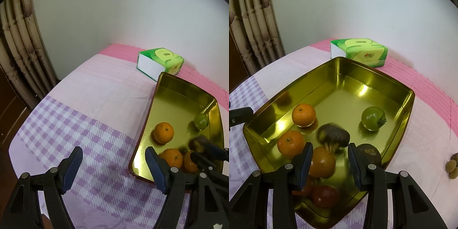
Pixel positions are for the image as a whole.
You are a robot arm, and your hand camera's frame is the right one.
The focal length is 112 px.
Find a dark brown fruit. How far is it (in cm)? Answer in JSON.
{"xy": [334, 135], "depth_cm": 11.8}
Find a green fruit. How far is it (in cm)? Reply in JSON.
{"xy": [373, 118], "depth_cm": 14.8}
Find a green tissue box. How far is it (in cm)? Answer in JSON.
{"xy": [358, 51], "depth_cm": 21.6}
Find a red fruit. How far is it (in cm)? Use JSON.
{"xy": [325, 196], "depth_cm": 9.8}
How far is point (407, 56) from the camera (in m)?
0.264
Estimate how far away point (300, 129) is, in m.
0.176
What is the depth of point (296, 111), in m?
0.164
